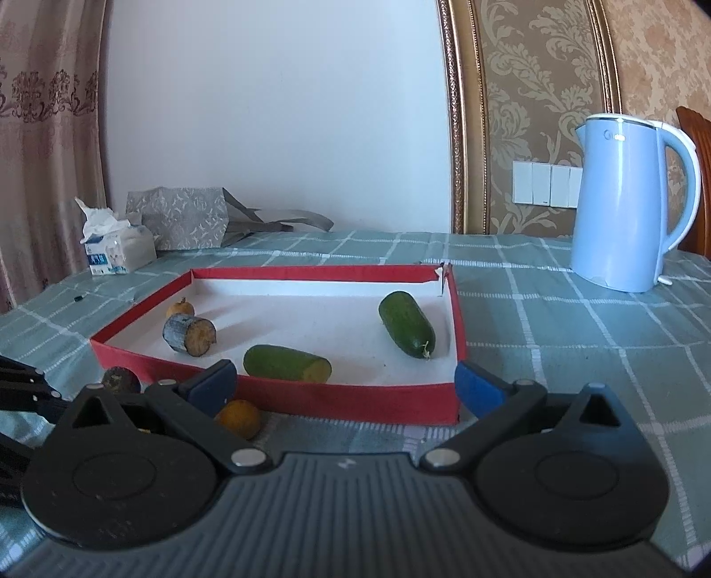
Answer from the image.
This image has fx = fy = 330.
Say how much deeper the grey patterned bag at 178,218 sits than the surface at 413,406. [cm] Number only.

43.1

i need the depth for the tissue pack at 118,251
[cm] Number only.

51.0

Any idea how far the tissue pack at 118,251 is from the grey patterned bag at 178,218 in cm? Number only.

14.7

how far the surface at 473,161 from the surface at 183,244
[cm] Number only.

61.4

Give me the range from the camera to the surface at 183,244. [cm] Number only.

60.9

